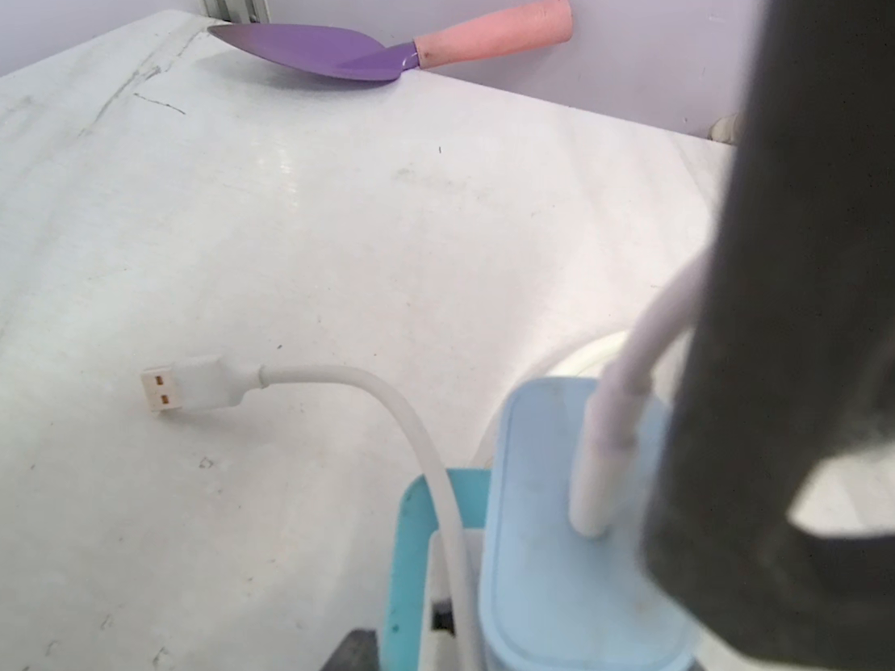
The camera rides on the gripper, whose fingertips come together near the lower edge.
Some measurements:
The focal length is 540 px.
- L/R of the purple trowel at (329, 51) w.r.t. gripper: left
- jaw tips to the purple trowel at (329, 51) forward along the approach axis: 11.6 inches
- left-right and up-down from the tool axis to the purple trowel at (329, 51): left 4.4 inches; up 3.7 inches
